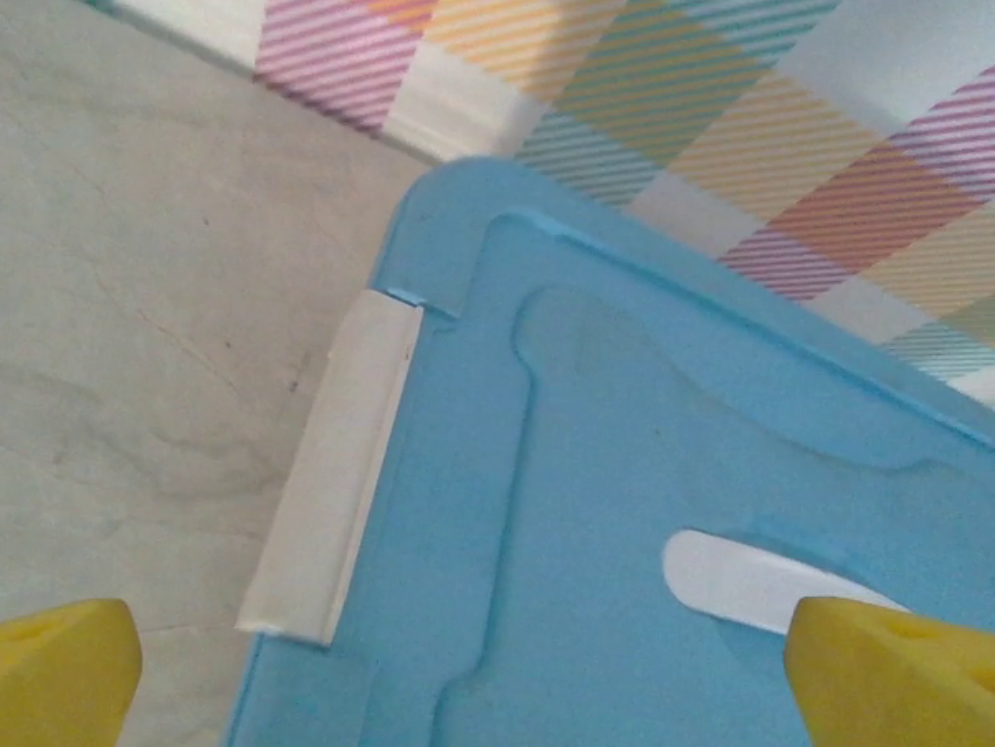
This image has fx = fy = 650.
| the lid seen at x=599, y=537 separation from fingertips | 10 centimeters |
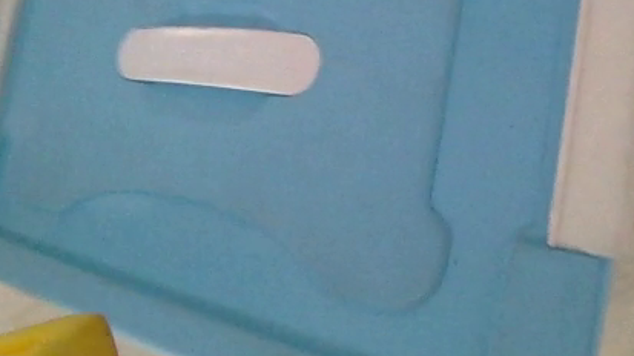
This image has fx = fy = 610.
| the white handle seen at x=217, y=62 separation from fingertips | 18 centimeters |
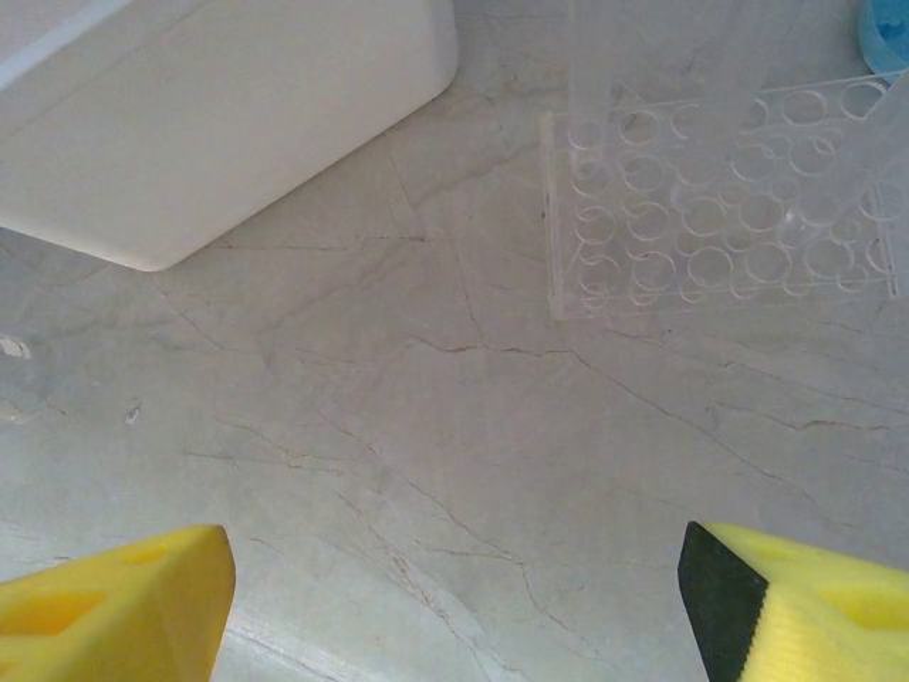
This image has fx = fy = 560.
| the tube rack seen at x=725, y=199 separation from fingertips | 20 centimeters |
